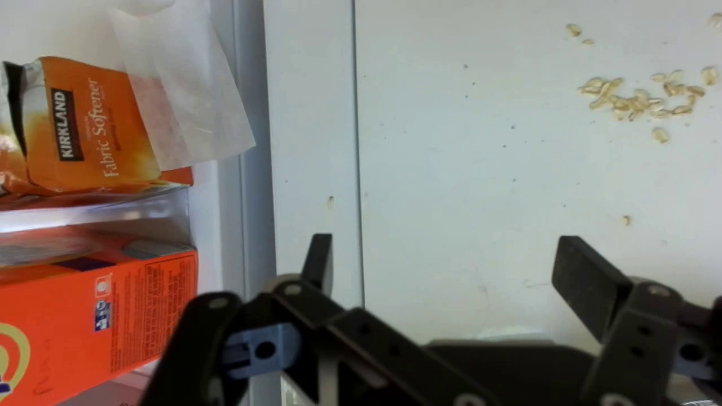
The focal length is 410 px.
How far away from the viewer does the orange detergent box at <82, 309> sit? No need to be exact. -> 32 centimetres.
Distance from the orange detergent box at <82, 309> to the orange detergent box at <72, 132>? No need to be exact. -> 14 centimetres.
